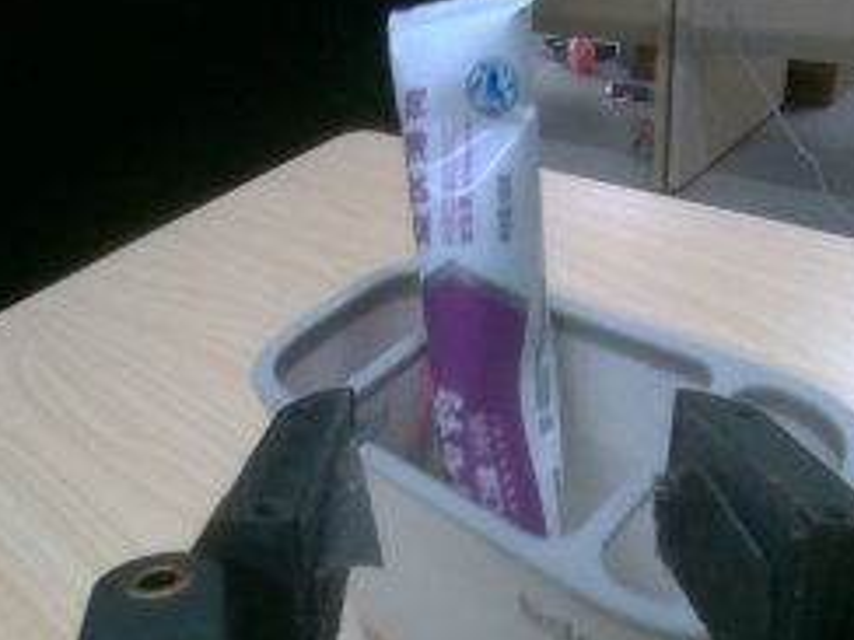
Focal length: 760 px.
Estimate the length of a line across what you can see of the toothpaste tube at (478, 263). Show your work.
Physical size ≈ 3.1 cm
Edges: (422, 266), (540, 260)
Apparent size = √((540 - 422)² + (266 - 260)²) = 118 px
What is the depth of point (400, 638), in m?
0.251
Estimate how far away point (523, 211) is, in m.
0.191
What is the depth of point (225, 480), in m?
0.342
